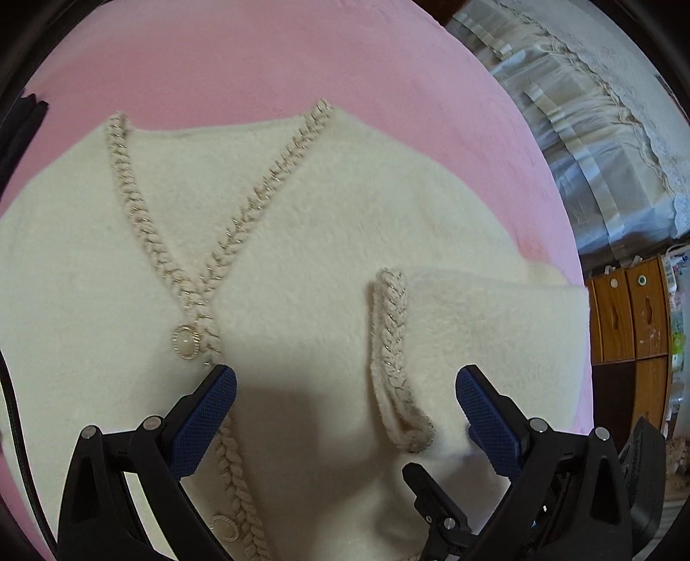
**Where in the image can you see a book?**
I can't answer that: there isn't a book in the photo.

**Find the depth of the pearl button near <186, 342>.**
138 millimeters

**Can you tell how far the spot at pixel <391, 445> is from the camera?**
163 millimeters

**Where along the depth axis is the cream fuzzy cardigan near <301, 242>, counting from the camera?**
174 millimeters

